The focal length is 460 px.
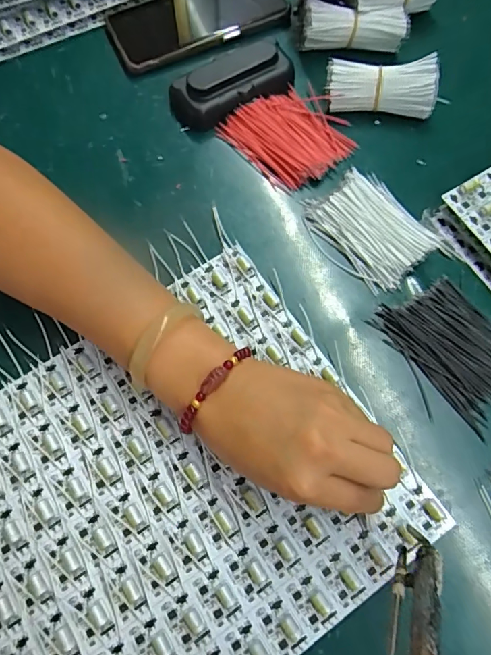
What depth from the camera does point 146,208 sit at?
37.5cm

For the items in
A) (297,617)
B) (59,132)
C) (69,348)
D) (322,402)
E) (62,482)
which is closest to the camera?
(322,402)

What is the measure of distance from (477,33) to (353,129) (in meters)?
0.156

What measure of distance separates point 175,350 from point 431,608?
0.597 feet

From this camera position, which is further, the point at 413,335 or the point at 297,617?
the point at 413,335

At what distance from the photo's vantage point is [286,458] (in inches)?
9.18

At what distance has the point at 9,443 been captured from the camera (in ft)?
1.018

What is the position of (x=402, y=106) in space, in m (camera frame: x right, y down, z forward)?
(0.130, -0.183, 0.380)

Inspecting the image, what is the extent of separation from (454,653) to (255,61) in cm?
44.5

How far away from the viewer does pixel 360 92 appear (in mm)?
377

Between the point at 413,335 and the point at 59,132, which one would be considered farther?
the point at 59,132

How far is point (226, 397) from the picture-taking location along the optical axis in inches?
10.40

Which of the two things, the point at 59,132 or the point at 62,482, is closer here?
the point at 62,482

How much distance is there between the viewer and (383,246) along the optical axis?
0.344 m

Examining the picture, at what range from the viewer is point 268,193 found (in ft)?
1.228

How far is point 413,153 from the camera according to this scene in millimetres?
383

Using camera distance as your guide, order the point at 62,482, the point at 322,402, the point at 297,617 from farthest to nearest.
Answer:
the point at 62,482 > the point at 297,617 > the point at 322,402

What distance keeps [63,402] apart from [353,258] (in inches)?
9.33

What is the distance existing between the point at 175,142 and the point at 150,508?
0.293 m

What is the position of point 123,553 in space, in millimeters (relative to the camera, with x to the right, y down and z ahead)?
(-76, 141, 286)

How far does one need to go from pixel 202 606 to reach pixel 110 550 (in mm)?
66

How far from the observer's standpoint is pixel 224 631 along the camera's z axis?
0.273m

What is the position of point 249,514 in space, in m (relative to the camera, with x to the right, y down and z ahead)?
(0.002, 0.120, 0.293)
